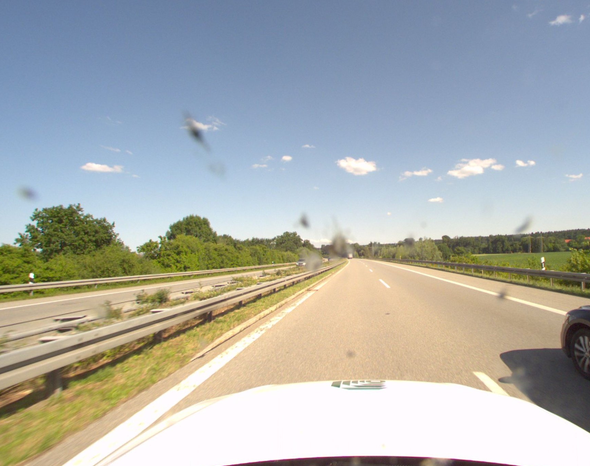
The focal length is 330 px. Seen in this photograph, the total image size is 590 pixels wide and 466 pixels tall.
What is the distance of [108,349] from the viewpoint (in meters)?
4.55

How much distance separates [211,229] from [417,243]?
4457 cm

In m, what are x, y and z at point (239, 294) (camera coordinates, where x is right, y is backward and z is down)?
(-1.37, -9.15, 1.64)

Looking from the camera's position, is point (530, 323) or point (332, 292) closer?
point (530, 323)

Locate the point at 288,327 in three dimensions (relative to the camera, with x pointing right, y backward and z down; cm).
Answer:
(-8, -738, 208)

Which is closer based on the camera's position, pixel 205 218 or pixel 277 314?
pixel 277 314

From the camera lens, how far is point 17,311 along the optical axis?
13.5m

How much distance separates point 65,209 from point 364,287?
128ft

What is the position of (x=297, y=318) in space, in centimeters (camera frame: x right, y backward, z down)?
(11, -844, 217)

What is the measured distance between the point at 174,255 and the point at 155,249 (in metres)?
3.17

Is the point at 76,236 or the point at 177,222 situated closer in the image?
the point at 76,236

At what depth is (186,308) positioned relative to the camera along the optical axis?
20.8 feet

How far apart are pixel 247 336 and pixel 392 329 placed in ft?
9.60

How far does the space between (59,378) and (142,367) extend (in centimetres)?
87

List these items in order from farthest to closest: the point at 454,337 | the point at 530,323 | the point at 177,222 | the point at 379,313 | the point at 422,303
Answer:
the point at 177,222 > the point at 422,303 > the point at 379,313 > the point at 530,323 > the point at 454,337

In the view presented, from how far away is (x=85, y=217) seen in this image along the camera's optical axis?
146 feet

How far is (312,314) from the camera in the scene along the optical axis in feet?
29.3

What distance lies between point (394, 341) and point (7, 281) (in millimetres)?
22038

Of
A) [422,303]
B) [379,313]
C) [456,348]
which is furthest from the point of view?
[422,303]

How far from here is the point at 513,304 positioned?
28.6 ft

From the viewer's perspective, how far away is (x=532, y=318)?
266 inches

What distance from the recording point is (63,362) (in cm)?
391

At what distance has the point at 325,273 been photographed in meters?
30.4
